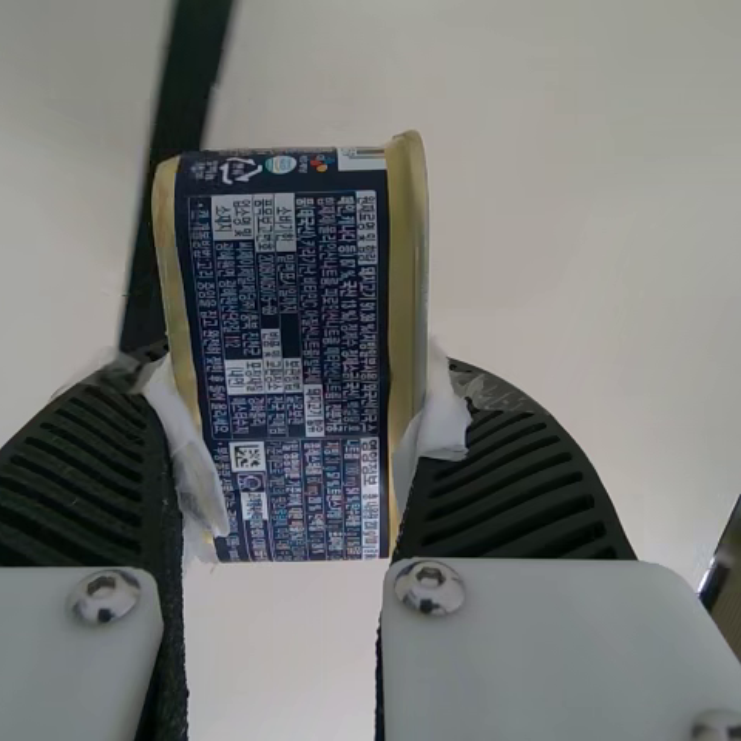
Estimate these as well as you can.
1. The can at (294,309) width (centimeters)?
I'd put it at 4.4 centimeters.
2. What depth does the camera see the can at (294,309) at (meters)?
Somewhere near 0.102 meters.
